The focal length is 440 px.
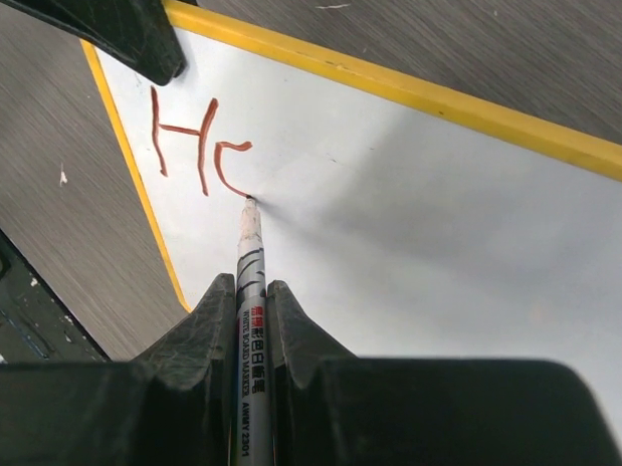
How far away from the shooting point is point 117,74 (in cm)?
16.3

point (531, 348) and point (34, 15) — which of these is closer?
point (34, 15)

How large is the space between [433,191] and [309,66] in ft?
0.174

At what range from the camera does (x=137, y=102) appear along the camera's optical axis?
171 millimetres

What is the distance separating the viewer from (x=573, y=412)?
3.4cm

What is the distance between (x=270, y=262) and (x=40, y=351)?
36.0 cm

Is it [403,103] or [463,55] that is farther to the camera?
[463,55]

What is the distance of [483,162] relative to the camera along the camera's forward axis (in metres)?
0.123

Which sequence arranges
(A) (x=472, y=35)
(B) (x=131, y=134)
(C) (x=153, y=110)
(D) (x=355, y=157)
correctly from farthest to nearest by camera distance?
(A) (x=472, y=35) → (B) (x=131, y=134) → (C) (x=153, y=110) → (D) (x=355, y=157)

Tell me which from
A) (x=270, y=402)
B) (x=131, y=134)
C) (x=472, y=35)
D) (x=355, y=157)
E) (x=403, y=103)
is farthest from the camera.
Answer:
(x=472, y=35)

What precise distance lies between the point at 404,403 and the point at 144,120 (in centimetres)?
17.5

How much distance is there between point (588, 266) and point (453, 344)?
73mm

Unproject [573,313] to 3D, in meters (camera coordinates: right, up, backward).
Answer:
(0.085, -0.027, -0.152)

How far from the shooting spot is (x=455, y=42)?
0.319m

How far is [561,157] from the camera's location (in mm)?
114

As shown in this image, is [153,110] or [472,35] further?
[472,35]

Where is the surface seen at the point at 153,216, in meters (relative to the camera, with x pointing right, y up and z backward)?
(-0.093, 0.010, -0.247)

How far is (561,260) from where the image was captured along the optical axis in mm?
138

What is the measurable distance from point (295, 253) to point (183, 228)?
0.076 metres

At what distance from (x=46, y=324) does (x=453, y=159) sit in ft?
1.480

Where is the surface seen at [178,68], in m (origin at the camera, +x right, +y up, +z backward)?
(-0.045, 0.056, -0.144)

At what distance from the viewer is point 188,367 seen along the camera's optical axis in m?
0.073

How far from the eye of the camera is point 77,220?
0.405 m
